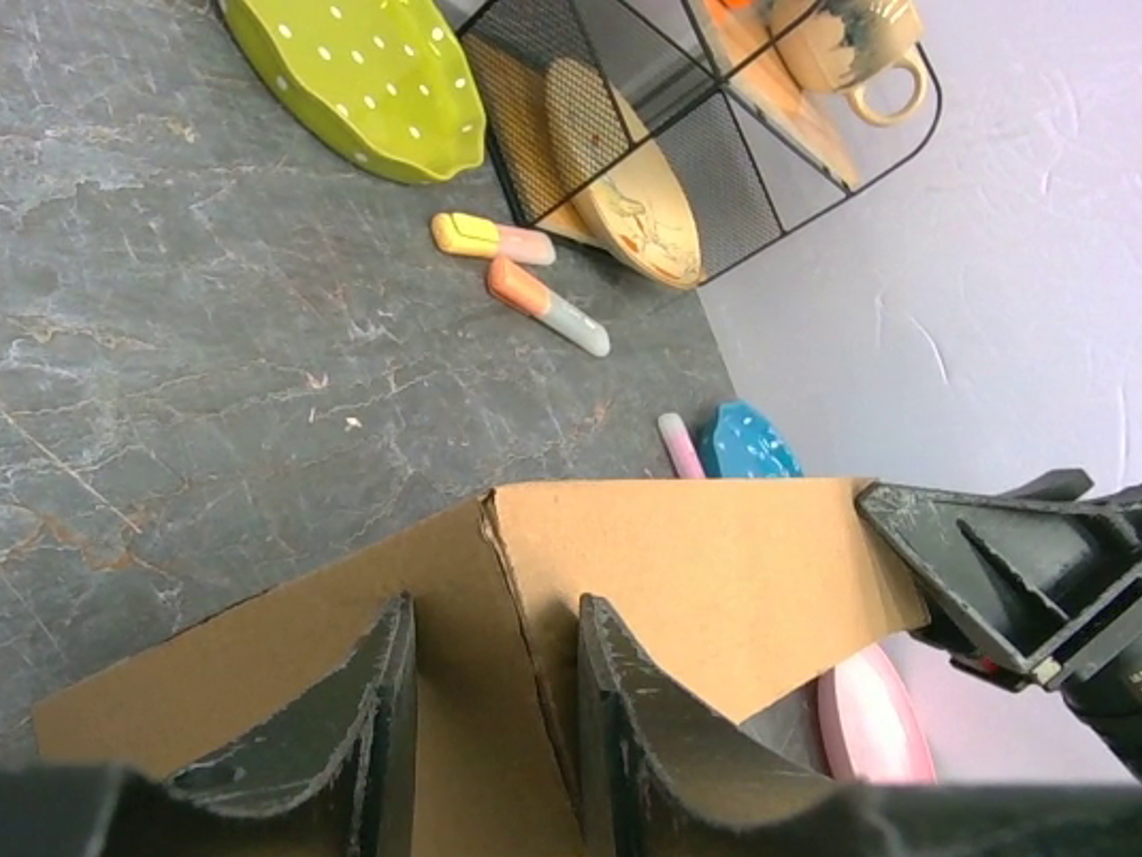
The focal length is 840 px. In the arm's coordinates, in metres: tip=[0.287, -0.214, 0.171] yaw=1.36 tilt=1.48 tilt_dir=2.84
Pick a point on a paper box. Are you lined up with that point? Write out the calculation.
Paper box: pixel (748, 585)
Where the gripper would land if it went straight down: (503, 618)
Gap right in the picture ≈ 0.077 m
Gap up in the picture ≈ 0.033 m
Picture right, in the arm's axes = (cos(yaw), sin(yaw)) = (cos(1.36), sin(1.36)) = (0.209, 0.978)
Picture up, in the arm's axes = (-sin(yaw), cos(yaw)) = (-0.978, 0.209)
Move = gap right × picture right + gap up × picture up = 0.077 × (0.209, 0.978) + 0.033 × (-0.978, 0.209) = (-0.016, 0.082) m
New position = tip + move = (0.287, -0.214) + (-0.016, 0.082) = (0.271, -0.132) m
Length of the move = √((-0.016)² + 0.082²) = 0.084 m
Lined up (within 0.02 m)? 0.084 ≥ 0.02, so no
